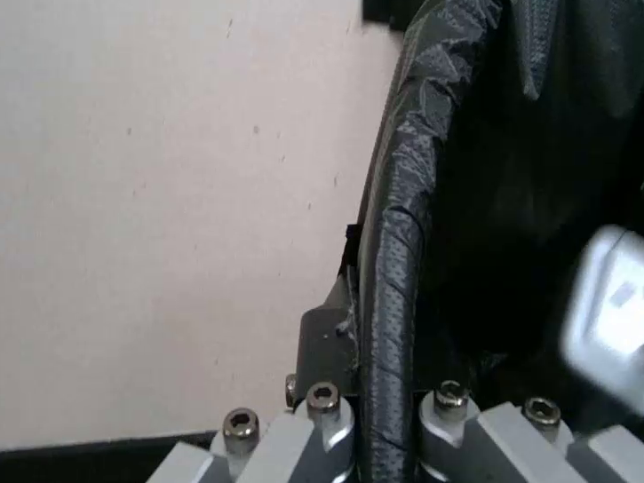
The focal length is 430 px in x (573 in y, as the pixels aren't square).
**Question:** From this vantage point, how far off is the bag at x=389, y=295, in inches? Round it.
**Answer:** Somewhere near 4in.

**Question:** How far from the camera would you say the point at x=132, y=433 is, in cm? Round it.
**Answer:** It's 51cm away.

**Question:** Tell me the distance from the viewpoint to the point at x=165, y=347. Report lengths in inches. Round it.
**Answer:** The depth is 19in.

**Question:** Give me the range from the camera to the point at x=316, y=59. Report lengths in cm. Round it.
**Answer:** The point at x=316, y=59 sits about 39cm away.

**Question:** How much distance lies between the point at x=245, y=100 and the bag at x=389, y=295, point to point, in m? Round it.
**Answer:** The distance is about 0.32m.

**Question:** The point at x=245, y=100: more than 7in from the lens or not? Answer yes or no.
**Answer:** yes

